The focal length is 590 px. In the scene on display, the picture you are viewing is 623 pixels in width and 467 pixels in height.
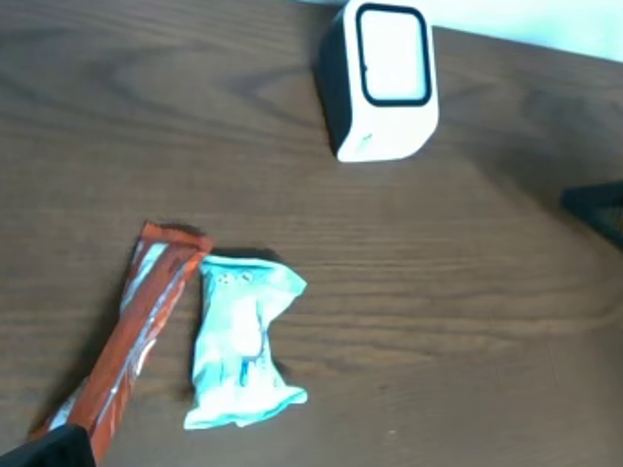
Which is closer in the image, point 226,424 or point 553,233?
point 226,424

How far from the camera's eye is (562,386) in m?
0.56

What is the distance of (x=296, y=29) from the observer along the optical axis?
1.843ft

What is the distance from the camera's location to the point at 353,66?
47.8cm

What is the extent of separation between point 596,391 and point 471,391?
16.1 cm

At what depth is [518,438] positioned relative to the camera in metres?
0.52

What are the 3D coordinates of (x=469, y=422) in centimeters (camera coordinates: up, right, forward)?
(-16.6, 13.9, 50.2)

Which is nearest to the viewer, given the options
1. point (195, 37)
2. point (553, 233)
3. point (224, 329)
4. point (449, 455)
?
point (224, 329)

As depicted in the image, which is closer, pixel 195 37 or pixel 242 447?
pixel 242 447

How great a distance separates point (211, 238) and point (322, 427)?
0.17 meters

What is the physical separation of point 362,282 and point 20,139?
0.908 ft

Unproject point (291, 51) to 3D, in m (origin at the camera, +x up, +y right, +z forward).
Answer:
(0.166, -0.017, 0.552)

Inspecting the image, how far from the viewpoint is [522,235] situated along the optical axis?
59.5 cm

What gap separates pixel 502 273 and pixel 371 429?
21.1cm

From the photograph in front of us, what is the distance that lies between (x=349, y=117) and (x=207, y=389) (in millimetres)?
240

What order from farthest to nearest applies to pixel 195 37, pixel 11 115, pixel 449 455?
pixel 195 37, pixel 449 455, pixel 11 115

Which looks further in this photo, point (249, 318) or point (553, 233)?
point (553, 233)

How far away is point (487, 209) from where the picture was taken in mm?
588

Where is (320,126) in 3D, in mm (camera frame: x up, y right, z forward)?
(96, 10, 538)

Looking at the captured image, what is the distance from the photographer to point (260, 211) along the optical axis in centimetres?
48.9

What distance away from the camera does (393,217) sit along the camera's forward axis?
0.54 m

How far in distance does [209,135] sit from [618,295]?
47.0 cm

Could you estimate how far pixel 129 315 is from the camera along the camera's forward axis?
0.40 m
